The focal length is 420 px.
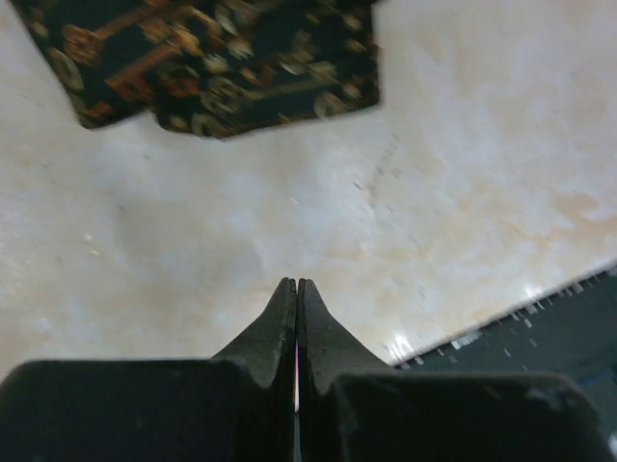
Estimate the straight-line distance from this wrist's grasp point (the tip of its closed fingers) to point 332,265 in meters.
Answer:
0.040

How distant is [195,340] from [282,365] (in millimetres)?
115

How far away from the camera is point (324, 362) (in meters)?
0.076

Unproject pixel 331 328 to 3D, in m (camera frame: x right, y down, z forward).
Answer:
(0.005, 0.022, 0.095)

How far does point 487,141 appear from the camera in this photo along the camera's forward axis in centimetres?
19.2

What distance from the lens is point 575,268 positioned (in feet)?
0.742

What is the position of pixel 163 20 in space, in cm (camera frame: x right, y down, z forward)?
(-4.7, -6.7, 13.1)

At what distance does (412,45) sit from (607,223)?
148 millimetres

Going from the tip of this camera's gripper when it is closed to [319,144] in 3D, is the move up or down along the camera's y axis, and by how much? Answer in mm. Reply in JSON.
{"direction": "up", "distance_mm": 55}

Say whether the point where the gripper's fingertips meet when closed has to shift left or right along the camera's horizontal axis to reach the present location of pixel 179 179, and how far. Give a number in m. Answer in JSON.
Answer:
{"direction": "left", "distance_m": 0.045}

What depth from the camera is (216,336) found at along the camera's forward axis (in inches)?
7.06

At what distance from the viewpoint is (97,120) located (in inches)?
5.54

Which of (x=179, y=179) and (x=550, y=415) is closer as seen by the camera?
(x=550, y=415)

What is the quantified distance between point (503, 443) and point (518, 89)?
19.6 cm

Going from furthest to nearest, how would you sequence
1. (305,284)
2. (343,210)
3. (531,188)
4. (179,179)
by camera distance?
1. (531,188)
2. (343,210)
3. (179,179)
4. (305,284)

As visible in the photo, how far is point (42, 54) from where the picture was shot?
132mm

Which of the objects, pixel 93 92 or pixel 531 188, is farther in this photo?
pixel 531 188

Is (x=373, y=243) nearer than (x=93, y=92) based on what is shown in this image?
No

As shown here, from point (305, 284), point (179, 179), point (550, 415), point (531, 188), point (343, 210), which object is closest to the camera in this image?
point (550, 415)

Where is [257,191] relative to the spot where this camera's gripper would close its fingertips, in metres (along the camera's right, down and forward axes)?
(-0.016, -0.036, 0.020)

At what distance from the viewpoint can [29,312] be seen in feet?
0.511

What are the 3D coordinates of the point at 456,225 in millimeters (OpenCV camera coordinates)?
(70, -2, 199)

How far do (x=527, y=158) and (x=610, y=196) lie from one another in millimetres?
60

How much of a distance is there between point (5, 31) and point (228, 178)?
0.088 meters

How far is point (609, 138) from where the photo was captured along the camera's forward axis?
21.1 cm

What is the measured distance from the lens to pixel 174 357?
182 mm

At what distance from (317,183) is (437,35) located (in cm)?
7.9
